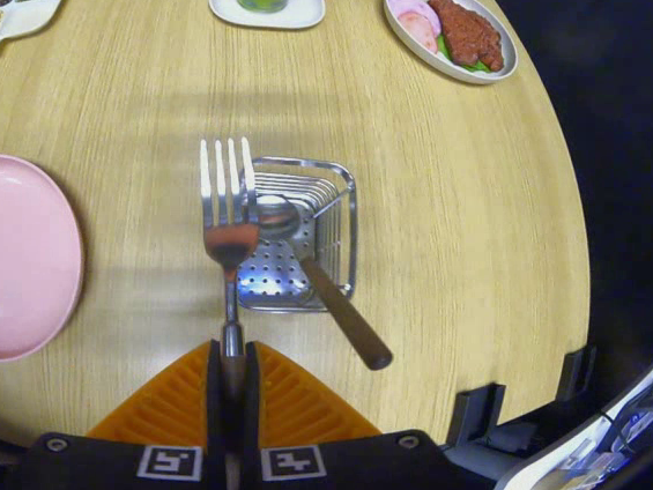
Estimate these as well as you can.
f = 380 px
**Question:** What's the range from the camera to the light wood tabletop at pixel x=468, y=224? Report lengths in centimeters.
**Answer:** 35.0 cm

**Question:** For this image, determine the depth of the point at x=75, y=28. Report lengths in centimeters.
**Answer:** 28.4 cm

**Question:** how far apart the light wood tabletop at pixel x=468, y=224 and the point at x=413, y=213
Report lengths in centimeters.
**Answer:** 6.2 cm

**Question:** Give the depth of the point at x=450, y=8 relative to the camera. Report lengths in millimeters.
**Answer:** 364 mm

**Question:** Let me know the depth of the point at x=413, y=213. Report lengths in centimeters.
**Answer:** 33.8 cm

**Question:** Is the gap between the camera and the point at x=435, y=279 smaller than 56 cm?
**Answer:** yes

